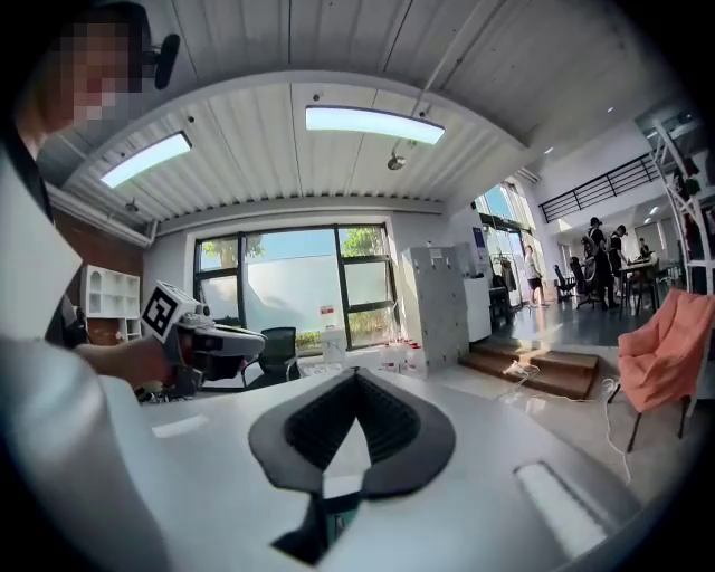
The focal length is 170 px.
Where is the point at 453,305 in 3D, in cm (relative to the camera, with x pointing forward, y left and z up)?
(231.3, -143.6, -29.8)

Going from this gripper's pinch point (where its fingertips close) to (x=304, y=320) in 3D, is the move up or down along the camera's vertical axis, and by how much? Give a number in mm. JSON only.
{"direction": "down", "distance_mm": 503}

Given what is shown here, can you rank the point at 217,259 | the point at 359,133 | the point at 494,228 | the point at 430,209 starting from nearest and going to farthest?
the point at 359,133 < the point at 217,259 < the point at 430,209 < the point at 494,228

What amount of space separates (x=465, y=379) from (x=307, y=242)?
3097 mm

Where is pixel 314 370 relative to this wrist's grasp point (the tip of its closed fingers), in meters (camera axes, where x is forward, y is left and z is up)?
(1.604, 0.467, -0.883)

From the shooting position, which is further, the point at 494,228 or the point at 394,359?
the point at 494,228

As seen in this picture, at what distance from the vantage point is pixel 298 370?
177.7 centimetres

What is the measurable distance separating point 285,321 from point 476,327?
309.2cm

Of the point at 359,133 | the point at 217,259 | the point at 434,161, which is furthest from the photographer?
the point at 217,259

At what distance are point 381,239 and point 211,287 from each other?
3.153 m

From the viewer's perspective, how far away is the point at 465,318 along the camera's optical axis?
233.9 cm

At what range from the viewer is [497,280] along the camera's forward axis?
3016 mm

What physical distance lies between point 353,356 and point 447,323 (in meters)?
1.475

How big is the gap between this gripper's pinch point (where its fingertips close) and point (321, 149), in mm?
2163

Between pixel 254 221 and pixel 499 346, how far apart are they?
415.8cm

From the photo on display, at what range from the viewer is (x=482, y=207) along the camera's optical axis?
3810 mm

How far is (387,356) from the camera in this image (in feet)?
7.409

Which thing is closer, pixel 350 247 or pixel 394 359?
pixel 394 359

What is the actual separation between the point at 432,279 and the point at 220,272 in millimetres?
3394

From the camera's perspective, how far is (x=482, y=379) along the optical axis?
1647 millimetres

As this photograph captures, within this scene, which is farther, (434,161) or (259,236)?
(259,236)

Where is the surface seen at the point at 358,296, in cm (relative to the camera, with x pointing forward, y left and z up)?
(283.6, -1.2, -18.6)

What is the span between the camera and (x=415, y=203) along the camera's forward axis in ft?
9.147

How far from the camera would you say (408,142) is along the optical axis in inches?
60.41

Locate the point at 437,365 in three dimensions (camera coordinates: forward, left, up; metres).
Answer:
(2.155, -1.155, -1.158)

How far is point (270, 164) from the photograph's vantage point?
160.7 centimetres

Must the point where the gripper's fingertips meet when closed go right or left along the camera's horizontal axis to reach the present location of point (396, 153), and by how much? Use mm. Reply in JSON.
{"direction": "right", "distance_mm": 478}
